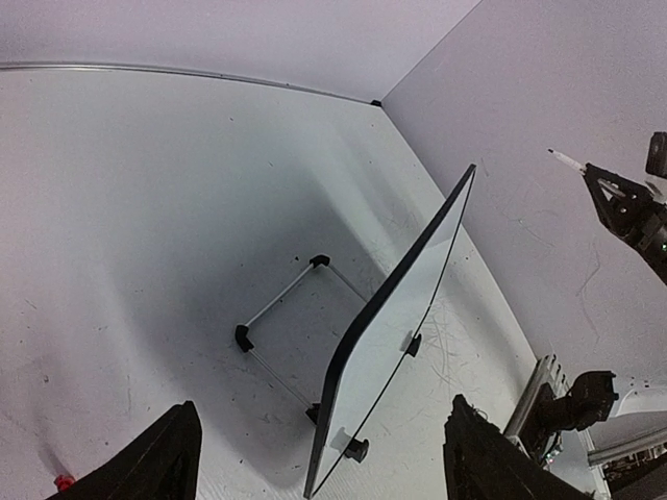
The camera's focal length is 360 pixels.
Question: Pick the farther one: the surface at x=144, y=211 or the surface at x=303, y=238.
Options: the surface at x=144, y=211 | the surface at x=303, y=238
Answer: the surface at x=303, y=238

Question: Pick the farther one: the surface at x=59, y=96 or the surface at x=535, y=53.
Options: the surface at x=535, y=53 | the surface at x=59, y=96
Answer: the surface at x=535, y=53

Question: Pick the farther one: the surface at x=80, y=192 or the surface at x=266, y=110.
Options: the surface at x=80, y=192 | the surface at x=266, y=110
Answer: the surface at x=266, y=110

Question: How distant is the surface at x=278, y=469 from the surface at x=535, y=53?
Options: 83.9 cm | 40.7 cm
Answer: 83.9 cm

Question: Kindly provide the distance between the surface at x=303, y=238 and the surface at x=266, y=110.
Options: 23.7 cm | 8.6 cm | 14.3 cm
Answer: 23.7 cm

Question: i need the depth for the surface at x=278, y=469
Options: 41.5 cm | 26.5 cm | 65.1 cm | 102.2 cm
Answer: 26.5 cm

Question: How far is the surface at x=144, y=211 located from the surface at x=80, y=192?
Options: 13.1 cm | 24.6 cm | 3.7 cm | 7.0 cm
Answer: 7.0 cm

